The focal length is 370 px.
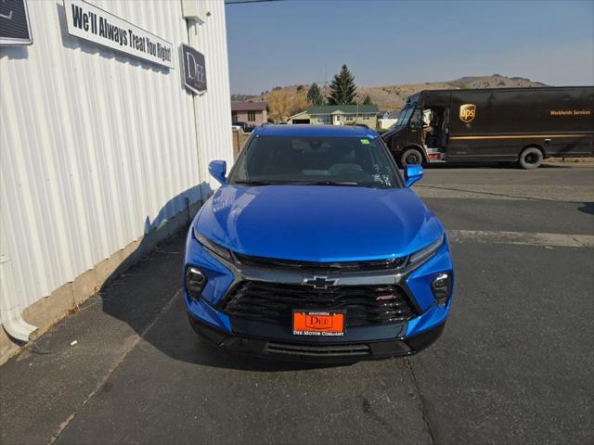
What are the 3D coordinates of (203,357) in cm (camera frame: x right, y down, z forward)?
(-70, 102, 282)

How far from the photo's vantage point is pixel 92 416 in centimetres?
225

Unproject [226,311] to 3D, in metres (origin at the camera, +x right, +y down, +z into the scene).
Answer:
(-0.43, 0.54, 2.28)

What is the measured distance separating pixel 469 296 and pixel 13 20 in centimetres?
455

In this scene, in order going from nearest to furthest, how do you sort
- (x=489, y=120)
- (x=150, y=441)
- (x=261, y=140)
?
(x=150, y=441), (x=261, y=140), (x=489, y=120)

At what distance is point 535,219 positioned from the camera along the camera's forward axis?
23.4ft

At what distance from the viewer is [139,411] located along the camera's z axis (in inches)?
90.4

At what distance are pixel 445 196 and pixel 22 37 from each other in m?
8.89

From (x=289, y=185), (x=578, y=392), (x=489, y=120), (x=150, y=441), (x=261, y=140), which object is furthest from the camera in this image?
(x=489, y=120)

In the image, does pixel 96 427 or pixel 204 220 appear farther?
pixel 204 220

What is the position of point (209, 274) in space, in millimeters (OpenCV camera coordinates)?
(-545, 326, 2328)

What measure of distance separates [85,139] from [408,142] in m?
13.2

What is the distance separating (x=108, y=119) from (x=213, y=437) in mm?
3367

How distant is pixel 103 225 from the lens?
3908 millimetres

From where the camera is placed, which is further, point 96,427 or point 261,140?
point 261,140

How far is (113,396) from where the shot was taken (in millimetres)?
2424

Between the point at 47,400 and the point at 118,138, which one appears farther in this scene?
the point at 118,138

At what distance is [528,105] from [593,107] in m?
2.39

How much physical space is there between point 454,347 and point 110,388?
8.37 feet

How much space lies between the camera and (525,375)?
2676 mm

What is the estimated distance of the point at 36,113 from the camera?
9.80 ft

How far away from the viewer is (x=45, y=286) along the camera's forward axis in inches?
122

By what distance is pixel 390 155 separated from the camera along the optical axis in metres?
3.96
